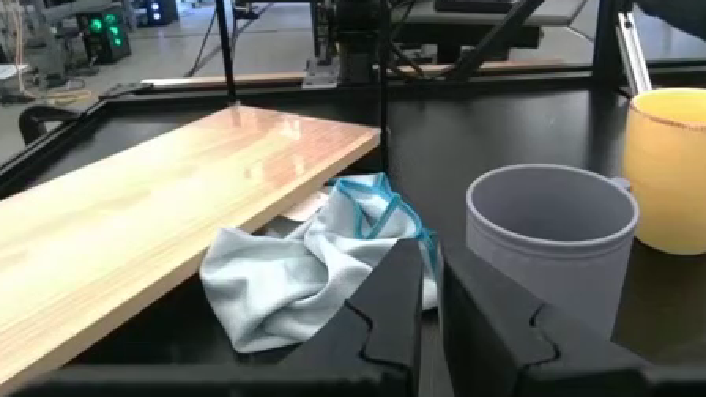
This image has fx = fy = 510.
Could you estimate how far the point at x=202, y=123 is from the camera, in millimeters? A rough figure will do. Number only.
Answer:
557
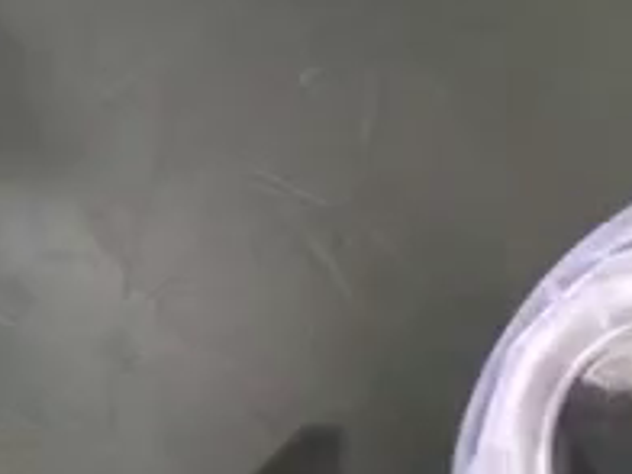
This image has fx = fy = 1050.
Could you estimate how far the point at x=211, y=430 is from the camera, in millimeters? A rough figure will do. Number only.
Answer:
186
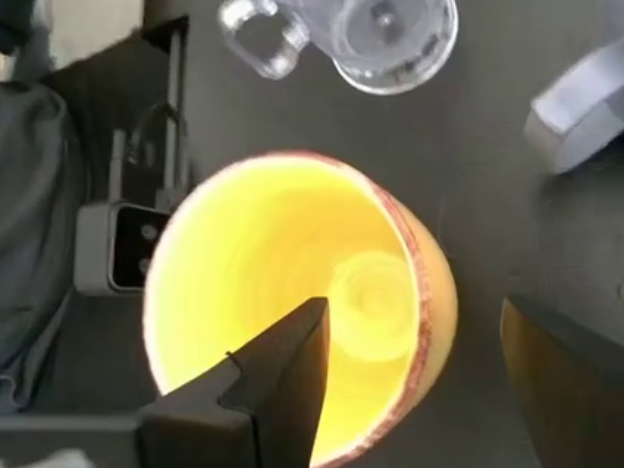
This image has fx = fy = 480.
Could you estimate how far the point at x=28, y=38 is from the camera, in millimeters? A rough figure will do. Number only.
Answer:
729
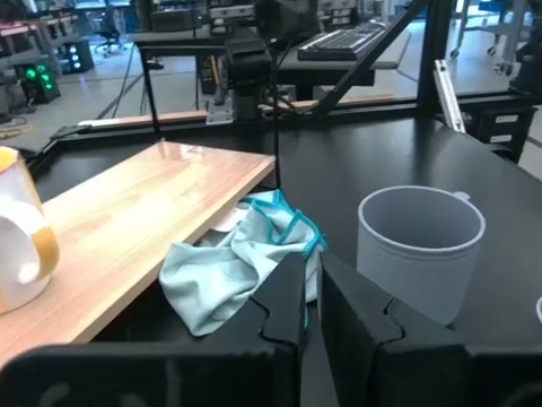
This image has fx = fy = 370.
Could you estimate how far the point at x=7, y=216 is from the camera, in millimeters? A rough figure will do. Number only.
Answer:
229
